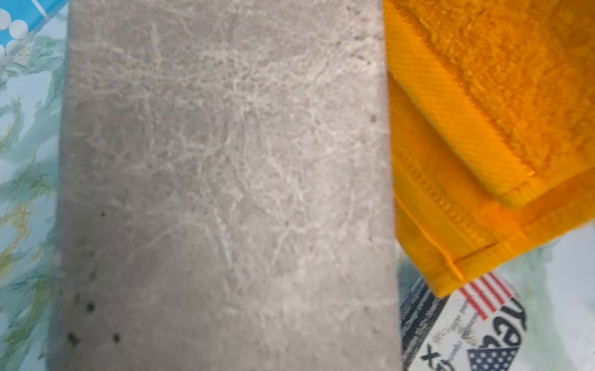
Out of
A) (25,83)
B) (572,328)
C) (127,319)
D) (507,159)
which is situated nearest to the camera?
(127,319)

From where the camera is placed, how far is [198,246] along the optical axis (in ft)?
0.222

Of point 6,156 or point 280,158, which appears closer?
point 280,158

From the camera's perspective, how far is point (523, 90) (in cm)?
10.5

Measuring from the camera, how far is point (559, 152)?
0.106 m

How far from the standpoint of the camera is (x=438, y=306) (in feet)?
0.867

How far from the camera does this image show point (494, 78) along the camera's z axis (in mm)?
108

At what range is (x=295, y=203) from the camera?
0.072m

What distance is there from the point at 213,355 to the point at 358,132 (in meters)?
0.046

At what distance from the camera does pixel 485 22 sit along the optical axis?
0.105 m

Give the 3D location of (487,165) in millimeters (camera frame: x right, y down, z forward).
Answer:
(49, -6, 115)

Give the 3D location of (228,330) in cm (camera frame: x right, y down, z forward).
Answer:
(-1.3, 2.4, 6.9)

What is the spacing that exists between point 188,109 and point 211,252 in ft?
0.082

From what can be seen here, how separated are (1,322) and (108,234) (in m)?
0.332

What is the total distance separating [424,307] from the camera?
266 millimetres

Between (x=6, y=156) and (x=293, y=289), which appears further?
(x=6, y=156)

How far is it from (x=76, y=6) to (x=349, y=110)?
0.184 ft

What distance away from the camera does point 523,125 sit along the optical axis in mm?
108

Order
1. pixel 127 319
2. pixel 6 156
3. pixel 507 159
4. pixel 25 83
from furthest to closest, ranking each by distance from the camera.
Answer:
pixel 25 83 > pixel 6 156 > pixel 507 159 > pixel 127 319

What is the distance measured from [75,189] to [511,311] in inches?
10.88

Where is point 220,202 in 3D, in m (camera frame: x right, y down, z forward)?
(-0.014, 0.003, 0.069)
